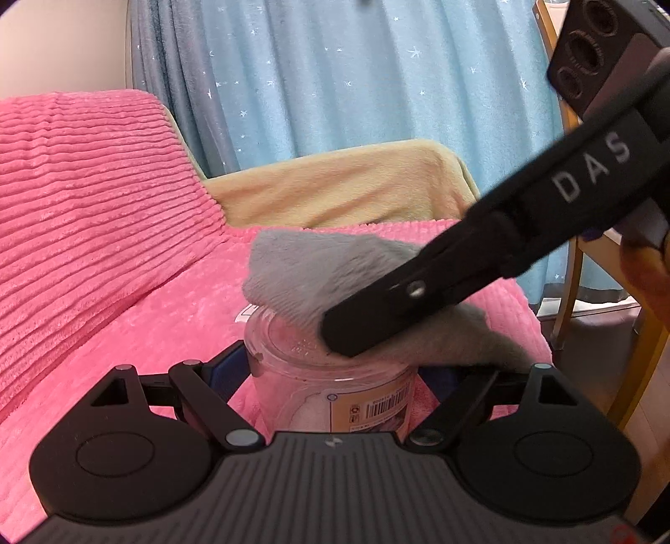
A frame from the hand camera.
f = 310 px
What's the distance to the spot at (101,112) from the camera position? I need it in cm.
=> 44.4 cm
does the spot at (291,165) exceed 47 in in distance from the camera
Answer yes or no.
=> no
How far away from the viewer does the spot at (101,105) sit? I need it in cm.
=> 44.8 cm
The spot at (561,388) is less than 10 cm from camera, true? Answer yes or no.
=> yes
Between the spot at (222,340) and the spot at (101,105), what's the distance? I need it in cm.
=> 59.2 cm
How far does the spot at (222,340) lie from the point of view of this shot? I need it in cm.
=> 33.3 cm
